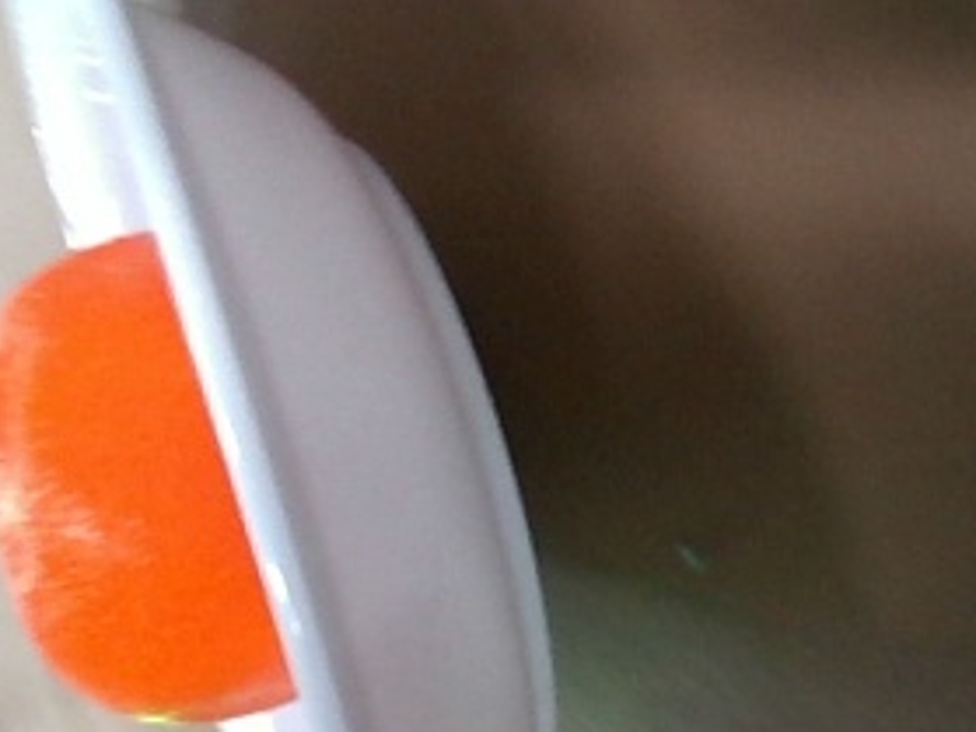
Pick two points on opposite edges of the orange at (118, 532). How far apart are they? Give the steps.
Real size ≈ 5.7 cm
Edges: (38, 275), (177, 719)
Size in the image = √((177 - 38)² + (719 - 275)²) = 465 px
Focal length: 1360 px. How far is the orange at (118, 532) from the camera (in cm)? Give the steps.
Depth = focal length × real size / size in the image = 1360 × 5.7 / 465 = 16.7 cm
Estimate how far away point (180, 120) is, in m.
0.126
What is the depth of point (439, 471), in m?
0.133
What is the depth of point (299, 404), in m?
0.123
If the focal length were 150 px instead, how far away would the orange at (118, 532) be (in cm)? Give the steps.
Depth = focal length × real size / size in the image = 150 × 5.7 / 465 = 1.8 cm
